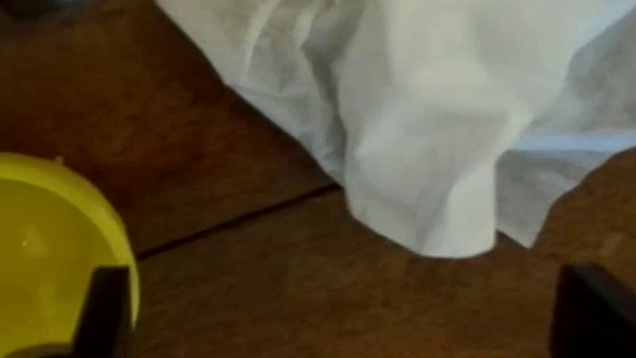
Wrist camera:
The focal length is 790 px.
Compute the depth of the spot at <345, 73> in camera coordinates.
16.5 cm
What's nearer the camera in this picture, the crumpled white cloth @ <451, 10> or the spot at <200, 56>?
the crumpled white cloth @ <451, 10>
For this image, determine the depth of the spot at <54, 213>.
19.2 cm
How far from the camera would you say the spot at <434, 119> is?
15.6 cm
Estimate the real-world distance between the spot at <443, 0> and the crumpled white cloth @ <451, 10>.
0.2 cm
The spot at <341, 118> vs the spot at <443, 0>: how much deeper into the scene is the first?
3.1 cm
